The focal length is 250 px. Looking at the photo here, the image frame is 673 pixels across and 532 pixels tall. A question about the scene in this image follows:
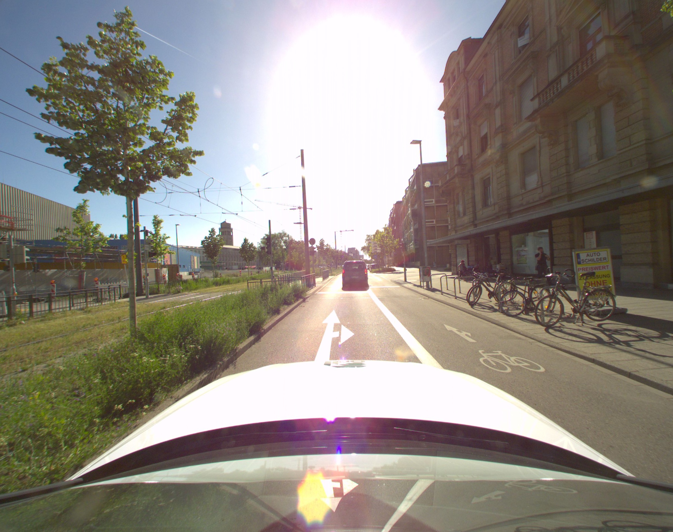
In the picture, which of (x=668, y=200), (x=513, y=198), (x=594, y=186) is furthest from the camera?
(x=513, y=198)

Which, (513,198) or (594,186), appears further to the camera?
(513,198)

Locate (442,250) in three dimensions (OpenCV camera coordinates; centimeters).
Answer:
(2057, -289, 5139)

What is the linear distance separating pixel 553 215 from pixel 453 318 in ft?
27.9

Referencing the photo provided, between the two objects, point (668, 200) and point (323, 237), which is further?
point (323, 237)

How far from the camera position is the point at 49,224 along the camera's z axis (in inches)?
2018

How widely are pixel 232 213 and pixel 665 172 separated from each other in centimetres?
2097

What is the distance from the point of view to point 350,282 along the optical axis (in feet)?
55.0

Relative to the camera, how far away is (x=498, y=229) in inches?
621

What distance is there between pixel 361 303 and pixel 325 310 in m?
2.13

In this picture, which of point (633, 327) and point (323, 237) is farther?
point (323, 237)

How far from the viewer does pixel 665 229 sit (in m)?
8.74

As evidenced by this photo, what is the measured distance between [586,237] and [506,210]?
4.87m

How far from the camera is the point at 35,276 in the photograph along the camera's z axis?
61.6 feet

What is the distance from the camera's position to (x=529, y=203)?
46.9ft

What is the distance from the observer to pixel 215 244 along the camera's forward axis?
26.6 meters

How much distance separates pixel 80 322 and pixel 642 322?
15488 millimetres

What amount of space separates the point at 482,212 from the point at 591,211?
28.3 ft

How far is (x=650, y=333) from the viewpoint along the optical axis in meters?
4.53

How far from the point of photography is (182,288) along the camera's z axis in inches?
739

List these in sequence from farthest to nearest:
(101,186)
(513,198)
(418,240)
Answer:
(418,240), (513,198), (101,186)

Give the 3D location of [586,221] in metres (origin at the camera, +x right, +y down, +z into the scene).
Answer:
(11.30, -1.95, 11.61)

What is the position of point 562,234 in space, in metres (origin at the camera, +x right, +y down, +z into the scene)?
(10.76, -1.44, 12.25)
